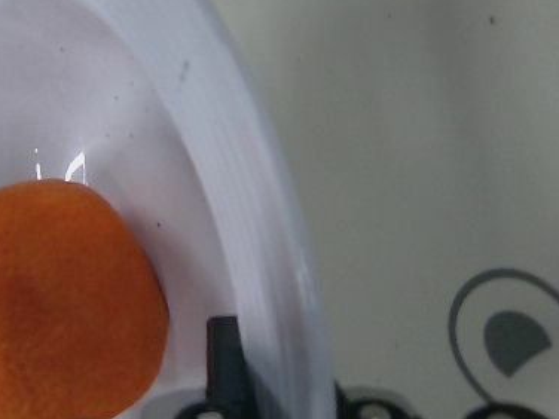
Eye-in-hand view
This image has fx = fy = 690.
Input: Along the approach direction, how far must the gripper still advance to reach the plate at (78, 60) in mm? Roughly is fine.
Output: 45 mm
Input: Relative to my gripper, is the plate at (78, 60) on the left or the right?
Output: left
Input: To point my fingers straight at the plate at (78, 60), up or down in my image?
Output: up
